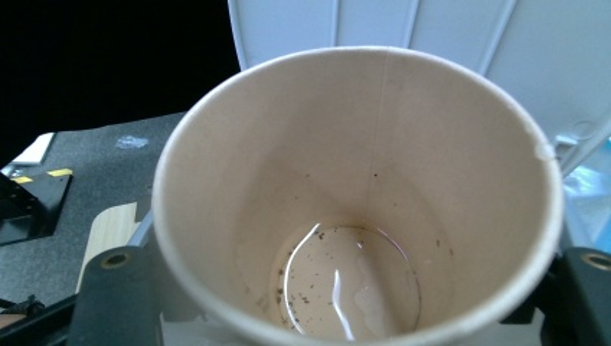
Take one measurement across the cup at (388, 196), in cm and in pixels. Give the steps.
Physical size: about 8.7 cm
Edge pixels: (153, 196), (562, 196)
Size in pixels = 562 - 153 = 409 px
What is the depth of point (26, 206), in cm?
125.2
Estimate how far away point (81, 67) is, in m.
1.12
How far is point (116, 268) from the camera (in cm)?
6.3
